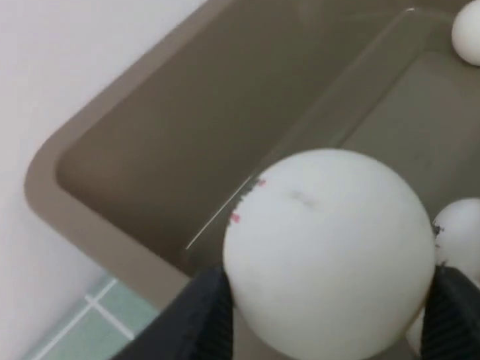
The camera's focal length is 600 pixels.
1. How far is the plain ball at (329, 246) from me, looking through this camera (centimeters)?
It's about 10.2 centimeters away.
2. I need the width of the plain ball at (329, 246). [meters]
Probably around 0.038 meters.
